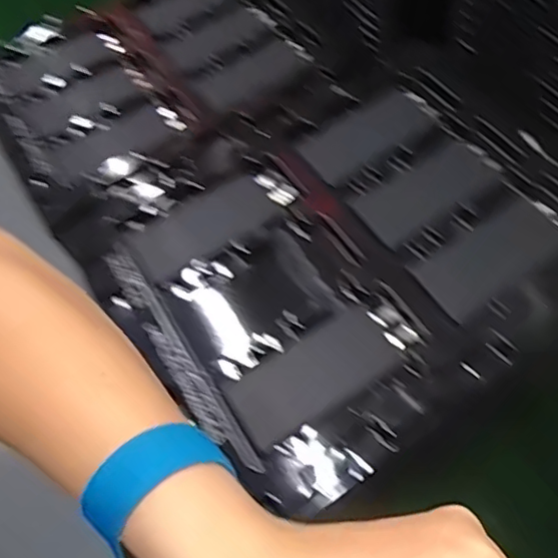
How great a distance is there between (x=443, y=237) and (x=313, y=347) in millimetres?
98

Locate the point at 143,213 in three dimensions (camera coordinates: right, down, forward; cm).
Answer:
(-8.1, -4.0, 38.2)

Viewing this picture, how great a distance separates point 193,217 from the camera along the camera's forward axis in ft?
1.221

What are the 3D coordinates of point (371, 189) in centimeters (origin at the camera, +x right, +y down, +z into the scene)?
(5.7, -5.5, 36.4)

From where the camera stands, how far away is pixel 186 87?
1.613ft

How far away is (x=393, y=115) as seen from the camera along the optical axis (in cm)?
38.9

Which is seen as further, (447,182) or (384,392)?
(447,182)

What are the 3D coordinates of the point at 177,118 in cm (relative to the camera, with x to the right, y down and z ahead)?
(-7.6, -12.5, 48.0)

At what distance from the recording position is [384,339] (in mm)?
310

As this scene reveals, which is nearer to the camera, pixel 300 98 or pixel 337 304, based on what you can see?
pixel 337 304

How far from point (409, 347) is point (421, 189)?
10.1 centimetres

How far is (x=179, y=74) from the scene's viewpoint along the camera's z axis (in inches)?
19.48

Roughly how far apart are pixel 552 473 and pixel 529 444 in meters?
0.023

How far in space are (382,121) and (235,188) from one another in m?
0.105

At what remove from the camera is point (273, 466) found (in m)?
0.282

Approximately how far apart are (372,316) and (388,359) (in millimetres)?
26

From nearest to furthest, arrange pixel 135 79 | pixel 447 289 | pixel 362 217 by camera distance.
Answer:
pixel 447 289 → pixel 362 217 → pixel 135 79

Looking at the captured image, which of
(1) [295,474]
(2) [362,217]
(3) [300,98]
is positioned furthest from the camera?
(3) [300,98]

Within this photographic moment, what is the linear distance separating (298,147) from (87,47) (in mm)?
253

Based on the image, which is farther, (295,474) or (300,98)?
(300,98)

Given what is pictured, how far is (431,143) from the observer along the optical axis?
371 millimetres

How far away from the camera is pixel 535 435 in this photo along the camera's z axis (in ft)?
1.234

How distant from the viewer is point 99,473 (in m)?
0.205
